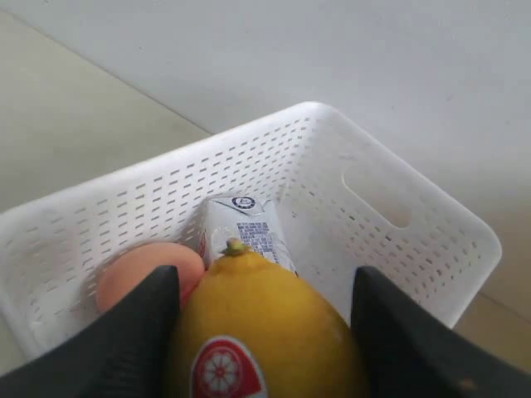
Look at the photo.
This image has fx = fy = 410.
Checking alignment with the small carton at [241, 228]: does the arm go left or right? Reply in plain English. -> That's left.
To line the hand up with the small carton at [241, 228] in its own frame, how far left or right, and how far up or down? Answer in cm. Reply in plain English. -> To center the small carton at [241, 228] on the tool axis, the gripper moves 1.3 cm to the left and 3.2 cm down.
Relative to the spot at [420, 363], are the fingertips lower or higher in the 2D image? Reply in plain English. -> The fingertips are higher in the 2D image.
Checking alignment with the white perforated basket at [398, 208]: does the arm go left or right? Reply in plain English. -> That's right.
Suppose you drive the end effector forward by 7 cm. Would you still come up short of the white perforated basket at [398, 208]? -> Yes.
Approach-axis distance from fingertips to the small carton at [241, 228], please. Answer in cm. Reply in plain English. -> I'd say 10.9 cm.
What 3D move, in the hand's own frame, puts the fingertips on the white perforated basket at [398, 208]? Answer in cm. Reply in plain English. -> Go 8.5 cm to the right, 3.2 cm down and 13.6 cm forward.
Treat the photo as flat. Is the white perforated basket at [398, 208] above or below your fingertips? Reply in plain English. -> In the photo, the white perforated basket at [398, 208] is above the fingertips.
